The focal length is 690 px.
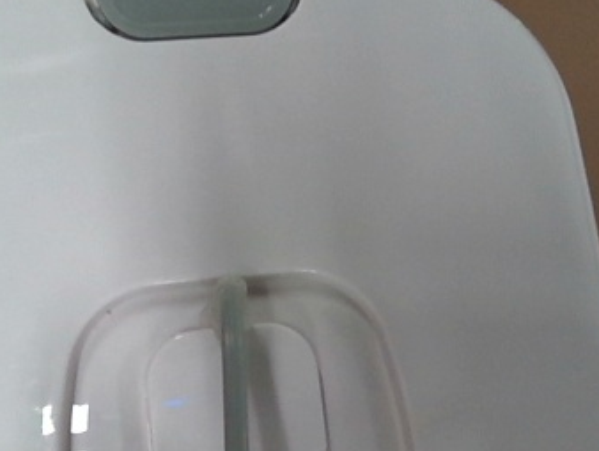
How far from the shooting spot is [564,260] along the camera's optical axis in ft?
0.72

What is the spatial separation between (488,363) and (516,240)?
0.132 ft

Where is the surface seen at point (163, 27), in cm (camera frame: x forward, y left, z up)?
(22.0, 4.3, 6.2)

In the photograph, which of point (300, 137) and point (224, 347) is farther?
point (300, 137)

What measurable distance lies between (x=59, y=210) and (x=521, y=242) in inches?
5.68

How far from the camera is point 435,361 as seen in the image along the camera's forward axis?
0.21 metres

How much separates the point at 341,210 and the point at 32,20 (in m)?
0.11

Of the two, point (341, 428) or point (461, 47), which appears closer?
point (341, 428)

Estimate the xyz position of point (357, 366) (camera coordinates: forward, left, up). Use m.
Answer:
(0.208, -0.017, -0.043)

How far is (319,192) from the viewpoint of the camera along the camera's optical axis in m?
0.22

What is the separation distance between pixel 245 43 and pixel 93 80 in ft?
0.16

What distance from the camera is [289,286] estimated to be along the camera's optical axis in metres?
0.21

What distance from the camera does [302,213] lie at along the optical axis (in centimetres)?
21.7

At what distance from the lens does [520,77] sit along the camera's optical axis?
234mm

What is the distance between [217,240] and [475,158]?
87 mm

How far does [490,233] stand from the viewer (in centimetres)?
22.0

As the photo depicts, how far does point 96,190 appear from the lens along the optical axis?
0.686ft

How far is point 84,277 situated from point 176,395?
4.4 centimetres

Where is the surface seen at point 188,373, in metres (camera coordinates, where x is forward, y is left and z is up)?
(0.199, 0.033, -0.044)

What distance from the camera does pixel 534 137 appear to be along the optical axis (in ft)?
0.75

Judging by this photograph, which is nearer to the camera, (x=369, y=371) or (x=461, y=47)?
(x=369, y=371)
